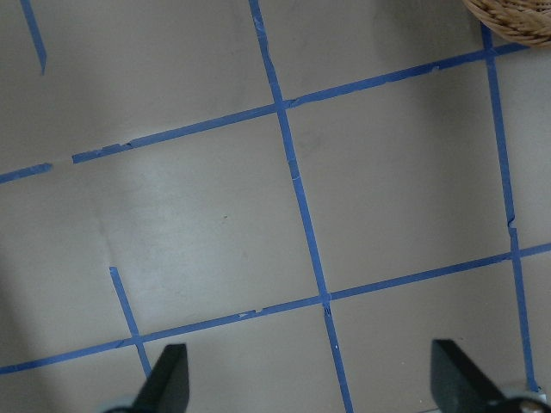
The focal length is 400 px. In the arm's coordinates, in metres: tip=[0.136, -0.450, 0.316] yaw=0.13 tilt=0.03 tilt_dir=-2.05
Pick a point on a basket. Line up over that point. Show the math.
Basket: pixel (521, 21)
Spot straight below the gripper: (292, 218)
Offset right in the picture ≈ 0.224 m
Offset up in the picture ≈ 0.199 m
Picture right, in the arm's axes = (cos(yaw), sin(yaw)) = (cos(0.13), sin(0.13)) = (0.992, 0.130)
Picture up, in the arm's axes = (-sin(yaw), cos(yaw)) = (-0.130, 0.992)
Move = offset right · picture right + offset up · picture up = 0.224 · (0.992, 0.130) + 0.199 · (-0.130, 0.992) = (0.196, 0.227) m
Goal = tip + move = (0.136, -0.450) + (0.196, 0.227) = (0.332, -0.223) m
Length of the move = √(0.196² + 0.227²) = 0.300 m
Lined up to begin with (within 0.02 m)? 0.300 ≥ 0.02, so no
